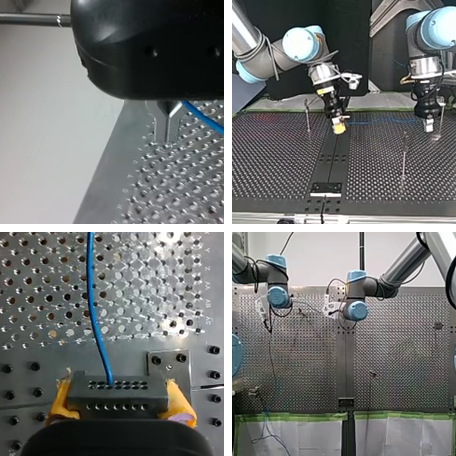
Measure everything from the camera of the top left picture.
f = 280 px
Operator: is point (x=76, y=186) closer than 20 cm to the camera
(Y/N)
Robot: N
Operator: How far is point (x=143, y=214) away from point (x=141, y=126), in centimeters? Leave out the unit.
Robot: 12.6
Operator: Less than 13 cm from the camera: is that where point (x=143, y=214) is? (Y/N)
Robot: N
